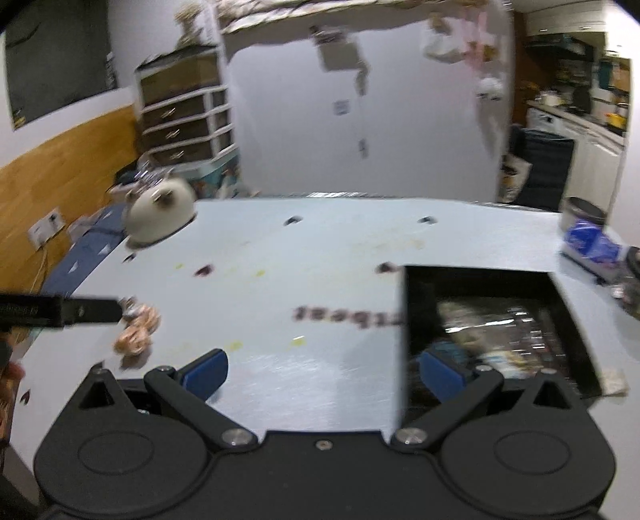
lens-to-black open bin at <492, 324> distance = 29 cm
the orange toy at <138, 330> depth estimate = 33 cm
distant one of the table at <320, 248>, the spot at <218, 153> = the spot at <218, 153>
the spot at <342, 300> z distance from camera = 39 cm
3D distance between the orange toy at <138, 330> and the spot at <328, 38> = 110 cm
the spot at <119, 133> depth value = 104 cm
